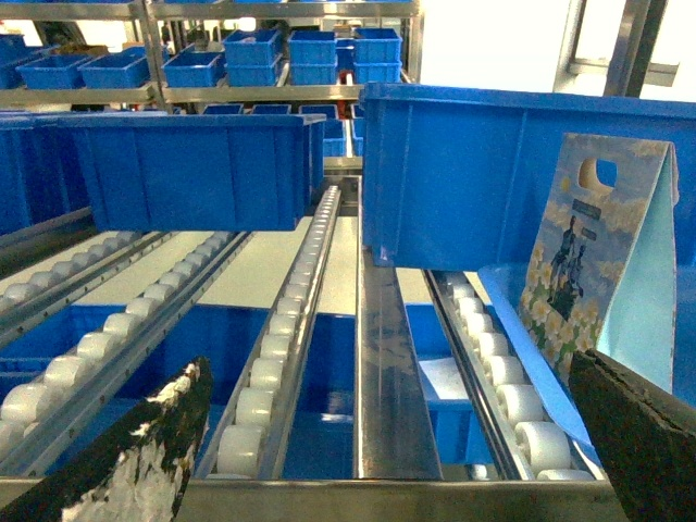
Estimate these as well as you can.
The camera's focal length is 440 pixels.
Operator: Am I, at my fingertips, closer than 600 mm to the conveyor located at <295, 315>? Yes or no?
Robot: yes
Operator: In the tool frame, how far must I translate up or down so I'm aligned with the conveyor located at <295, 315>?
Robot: 173 mm down
